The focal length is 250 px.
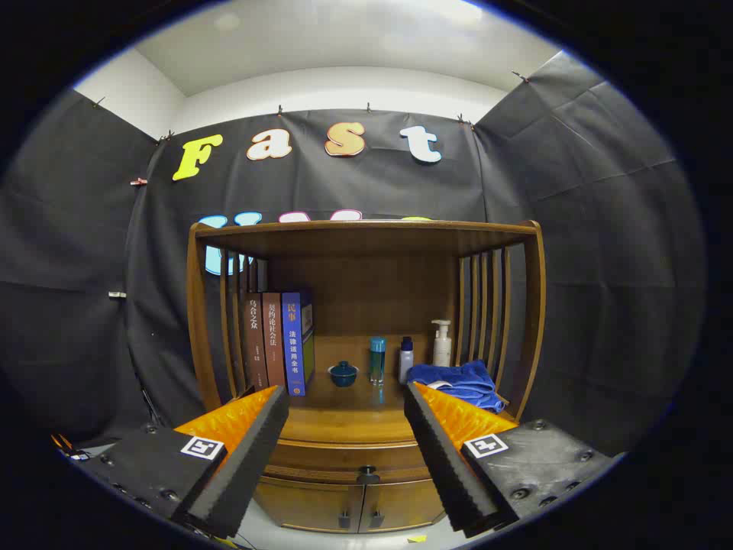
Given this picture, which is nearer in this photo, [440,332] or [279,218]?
[440,332]

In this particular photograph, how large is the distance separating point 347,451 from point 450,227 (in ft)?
1.387

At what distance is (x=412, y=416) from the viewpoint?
0.113 metres

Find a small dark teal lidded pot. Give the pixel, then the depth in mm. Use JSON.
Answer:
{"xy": [343, 373], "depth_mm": 529}

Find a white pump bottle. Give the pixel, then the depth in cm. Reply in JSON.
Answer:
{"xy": [440, 343], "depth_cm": 57.9}

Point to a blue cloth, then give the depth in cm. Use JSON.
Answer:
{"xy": [460, 383], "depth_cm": 40.6}

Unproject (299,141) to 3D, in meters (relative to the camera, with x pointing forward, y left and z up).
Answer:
(0.872, 0.262, 0.637)

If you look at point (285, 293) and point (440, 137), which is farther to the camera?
point (440, 137)

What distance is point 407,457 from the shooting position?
0.302 meters

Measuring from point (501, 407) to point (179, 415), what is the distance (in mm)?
1461

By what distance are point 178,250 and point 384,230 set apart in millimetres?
925

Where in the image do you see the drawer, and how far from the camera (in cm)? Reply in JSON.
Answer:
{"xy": [350, 458], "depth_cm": 29.8}

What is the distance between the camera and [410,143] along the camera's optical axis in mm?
939

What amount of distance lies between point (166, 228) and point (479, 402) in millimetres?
1253

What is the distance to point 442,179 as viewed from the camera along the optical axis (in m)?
0.946

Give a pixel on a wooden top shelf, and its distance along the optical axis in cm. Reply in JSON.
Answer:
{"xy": [365, 229], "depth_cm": 36.1}

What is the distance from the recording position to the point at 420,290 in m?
0.683

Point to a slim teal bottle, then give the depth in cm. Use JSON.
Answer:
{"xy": [378, 360], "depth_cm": 56.1}

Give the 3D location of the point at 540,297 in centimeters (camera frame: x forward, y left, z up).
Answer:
(33.6, -28.5, -3.8)

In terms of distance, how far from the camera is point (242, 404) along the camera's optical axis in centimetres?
10.1

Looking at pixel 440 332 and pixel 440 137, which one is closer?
pixel 440 332

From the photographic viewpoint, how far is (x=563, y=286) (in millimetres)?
722

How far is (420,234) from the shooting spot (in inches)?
15.36
